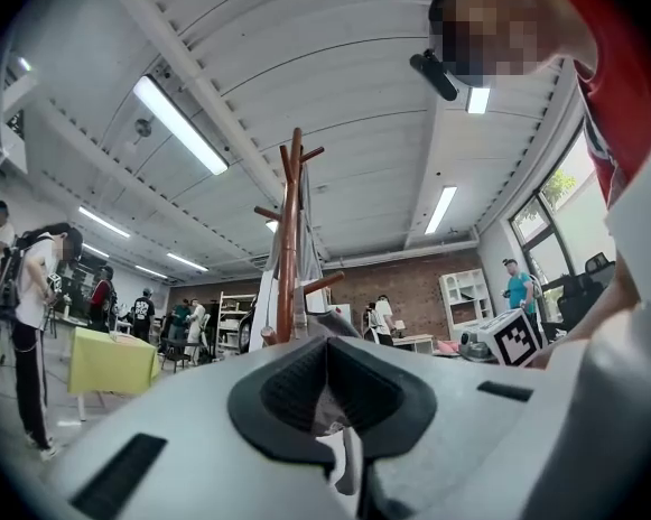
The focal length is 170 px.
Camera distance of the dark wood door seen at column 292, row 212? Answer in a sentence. The camera can't see the dark wood door from here.
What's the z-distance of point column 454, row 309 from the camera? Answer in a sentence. The depth is 310 cm.
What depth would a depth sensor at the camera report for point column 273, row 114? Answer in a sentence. The camera is 132 cm from point column 273, row 114.
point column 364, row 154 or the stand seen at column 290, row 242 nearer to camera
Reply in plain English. The stand seen at column 290, row 242, by the look of it.
